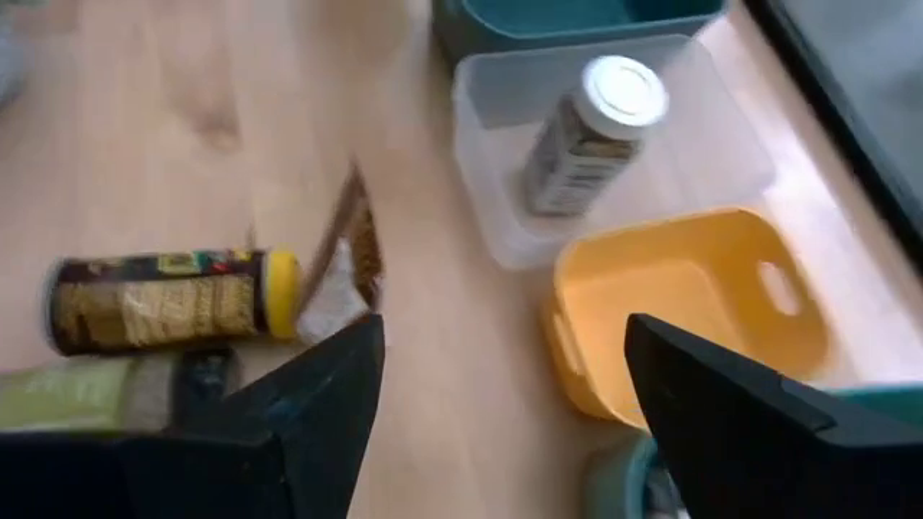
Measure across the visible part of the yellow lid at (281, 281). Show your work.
Physical span: about 4.4 cm
Opposite edges: (279, 338), (283, 251)
Span in the image = sqrt((283 - 279)^2 + (338 - 251)^2) = 87 px
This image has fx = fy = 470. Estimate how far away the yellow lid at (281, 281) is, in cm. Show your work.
Distance = focal length * physical span / span in the image = 470 * 4.4 / 87 = 23.8 cm
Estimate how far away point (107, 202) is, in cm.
28.1
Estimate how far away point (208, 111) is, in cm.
31.7
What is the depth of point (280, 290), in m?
0.232
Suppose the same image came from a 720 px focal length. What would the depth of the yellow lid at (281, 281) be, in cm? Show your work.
Distance = focal length * physical span / span in the image = 720 * 4.4 / 87 = 36.4 cm
